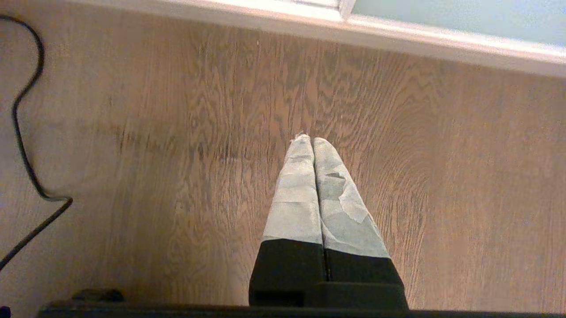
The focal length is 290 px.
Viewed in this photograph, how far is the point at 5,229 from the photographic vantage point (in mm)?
603

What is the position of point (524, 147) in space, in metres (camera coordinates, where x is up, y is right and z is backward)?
(0.028, 0.556, -0.642)

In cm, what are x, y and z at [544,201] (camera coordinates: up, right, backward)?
(-9.7, 60.3, -64.0)

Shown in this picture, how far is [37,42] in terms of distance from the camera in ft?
2.015

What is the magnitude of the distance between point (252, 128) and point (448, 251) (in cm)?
52.1

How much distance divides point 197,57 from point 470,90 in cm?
61.9

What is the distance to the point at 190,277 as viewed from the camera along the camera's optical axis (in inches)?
24.15

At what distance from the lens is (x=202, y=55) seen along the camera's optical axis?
2.048ft

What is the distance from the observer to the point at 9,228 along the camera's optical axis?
604 mm

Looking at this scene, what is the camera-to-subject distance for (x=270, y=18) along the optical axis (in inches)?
23.14

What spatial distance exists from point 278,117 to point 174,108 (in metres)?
0.227

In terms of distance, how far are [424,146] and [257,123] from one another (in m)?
0.379

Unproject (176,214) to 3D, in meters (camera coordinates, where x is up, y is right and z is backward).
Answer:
(-0.121, -0.231, -0.615)

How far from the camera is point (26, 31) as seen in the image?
0.614 metres

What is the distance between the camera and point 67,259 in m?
0.606

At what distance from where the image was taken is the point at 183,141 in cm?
61.9

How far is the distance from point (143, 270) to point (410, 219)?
59.8 centimetres

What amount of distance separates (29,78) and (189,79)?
345 millimetres
